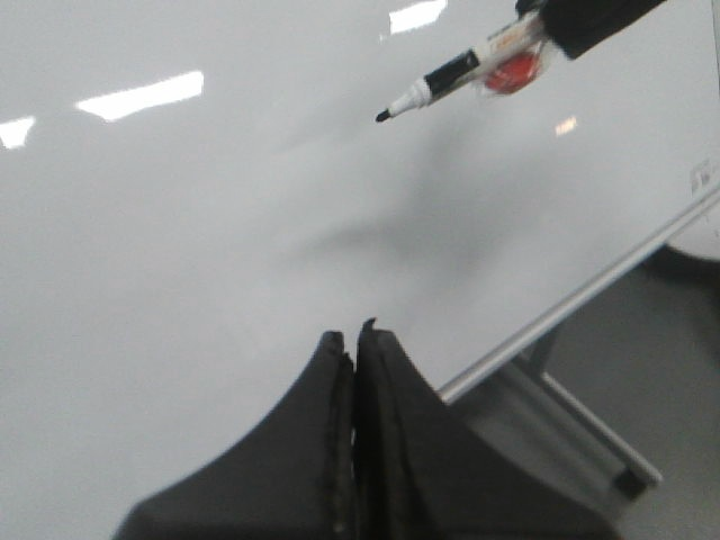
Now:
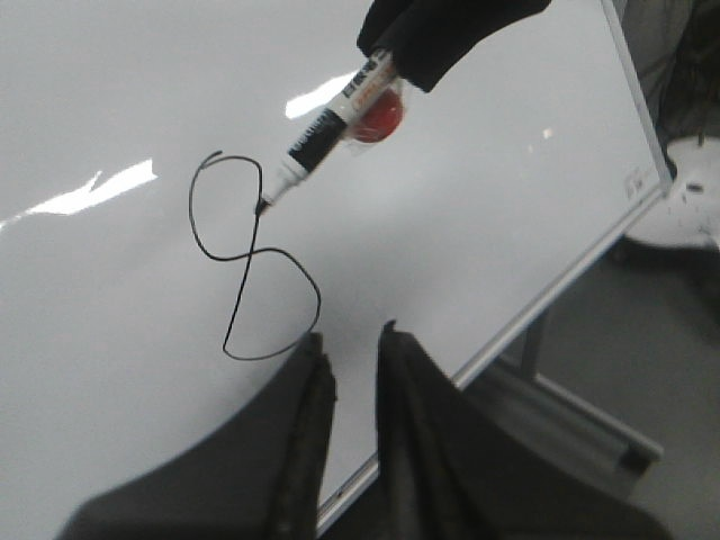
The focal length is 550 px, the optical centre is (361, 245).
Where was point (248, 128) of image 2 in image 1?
[316, 42]
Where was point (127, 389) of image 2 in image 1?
[148, 305]
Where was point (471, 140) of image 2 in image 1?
[548, 101]
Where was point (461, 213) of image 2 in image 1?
[523, 179]
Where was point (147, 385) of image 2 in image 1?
[170, 304]
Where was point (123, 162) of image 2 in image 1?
[177, 53]
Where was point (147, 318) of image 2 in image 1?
[180, 233]
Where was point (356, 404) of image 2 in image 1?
hidden
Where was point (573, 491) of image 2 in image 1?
on the gripper
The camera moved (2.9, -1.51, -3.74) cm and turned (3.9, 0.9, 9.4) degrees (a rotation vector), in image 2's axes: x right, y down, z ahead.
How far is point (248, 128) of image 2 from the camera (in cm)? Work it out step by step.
Match in image 1: (316, 42)
Lens distortion: small
Corrected for the turn = (316, 42) rotated by (-3.9, -0.9, -9.4) degrees = (280, 94)
Parallax in y = 94 - 128 = -34 px
Pixels from centre = 94 - 245 = -151 px
Depth = (focal length * move down - pixels from centre * move ahead) / parallax = (550 * (-1.51) - (-151) * (-3.74)) / (-34) = (-830.5 - 564.74) / (-34) = -1395.24 / (-34) = 41.0 cm
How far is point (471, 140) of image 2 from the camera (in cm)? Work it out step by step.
Match in image 1: (548, 101)
Lens distortion: small
Corrected for the turn = (548, 101) rotated by (-3.9, -0.9, -9.4) degrees = (513, 114)
Parallax in x = 513 - 471 = 42 px
Pixels from centre = 513 - 361 = 152 px
Depth = (focal length * move right - pixels from centre * move ahead) / parallax = (550 * 2.9 - 152 * (-3.74)) / 42 = (1595 - (-568.48)) / 42 = 2163.48 / 42 = 51.5 cm
